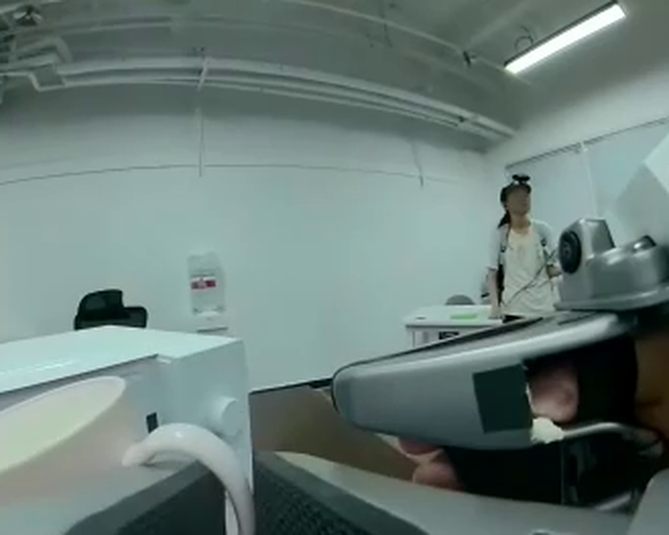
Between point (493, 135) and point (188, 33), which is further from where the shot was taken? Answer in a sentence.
Of point (188, 33) and point (493, 135), the one with the larger depth is point (493, 135).
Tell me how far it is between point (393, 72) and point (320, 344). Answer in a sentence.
Taking depth into account, point (393, 72) and point (320, 344) are 3.0 m apart.
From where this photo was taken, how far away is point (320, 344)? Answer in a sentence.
The camera depth at point (320, 344) is 2.9 m.
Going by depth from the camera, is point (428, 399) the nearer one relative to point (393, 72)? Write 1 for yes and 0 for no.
1
